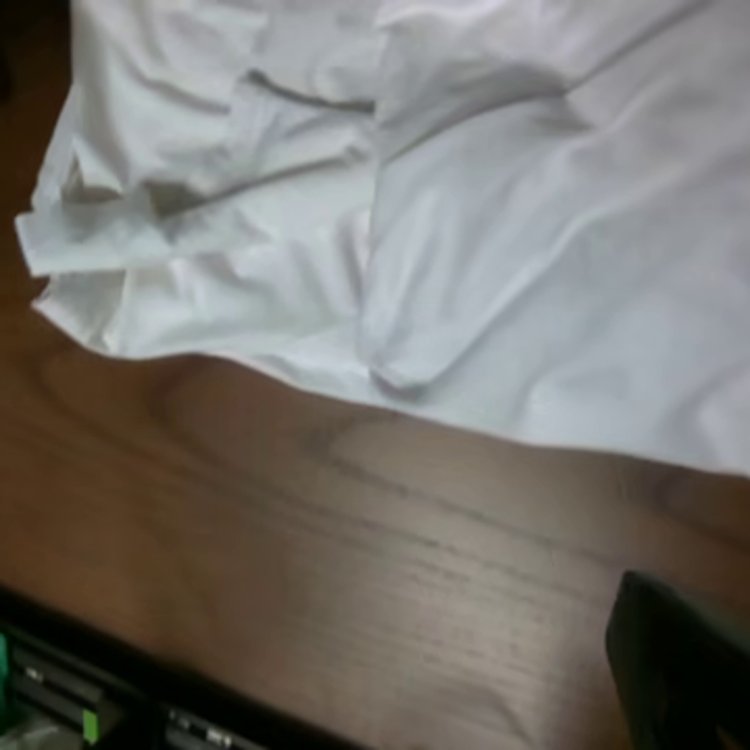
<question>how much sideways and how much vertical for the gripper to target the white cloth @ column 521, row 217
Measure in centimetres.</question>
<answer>right: 8.8, then up: 2.0</answer>
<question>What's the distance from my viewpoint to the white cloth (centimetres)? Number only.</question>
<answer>24.7</answer>
